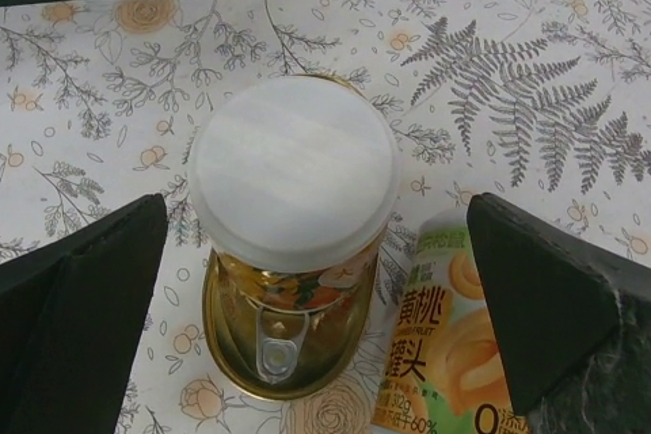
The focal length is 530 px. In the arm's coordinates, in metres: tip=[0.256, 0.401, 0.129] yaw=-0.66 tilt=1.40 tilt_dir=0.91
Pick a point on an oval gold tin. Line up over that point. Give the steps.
Oval gold tin: pixel (335, 331)
Going straight down, the gripper lands at: (318, 212)
Gap right in the image ≈ 0.006 m
Gap up in the image ≈ -0.019 m
Image right, in the arm's axes = (cos(yaw), sin(yaw)) = (cos(-0.66), sin(-0.66)) = (0.790, -0.613)
Image up, in the arm's axes = (-sin(yaw), cos(yaw)) = (0.613, 0.790)
Move = gap right × image right + gap up × image up = 0.006 × (0.790, -0.613) + (-0.019) × (0.613, 0.790) = (-0.007, -0.019) m
New position = tip + move = (0.256, 0.401) + (-0.007, -0.019) = (0.249, 0.382) m
Distance to move = √((-0.007)² + (-0.019)²) = 0.02025 m
Already lined up (within 0.02 m)? 0.02025 ≥ 0.02, so no
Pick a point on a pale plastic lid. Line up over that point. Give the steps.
Pale plastic lid: pixel (293, 175)
Going straight down, the gripper lands at: (318, 212)
Gap right in the image ≈ -0.008 m
Gap up in the image ≈ 0.012 m
Image right, in the arm's axes = (cos(yaw), sin(yaw)) = (cos(-0.66), sin(-0.66)) = (0.790, -0.613)
Image up, in the arm's axes = (-sin(yaw), cos(yaw)) = (0.613, 0.790)
Move = gap right × image right + gap up × image up = -0.008 × (0.790, -0.613) + 0.012 × (0.613, 0.790) = (0.001, 0.014) m
New position = tip + move = (0.256, 0.401) + (0.001, 0.014) = (0.257, 0.415) m
Distance to move = √(0.001² + 0.014²) = 0.014 m
Already lined up (within 0.02 m)? 0.014 < 0.02, so yes
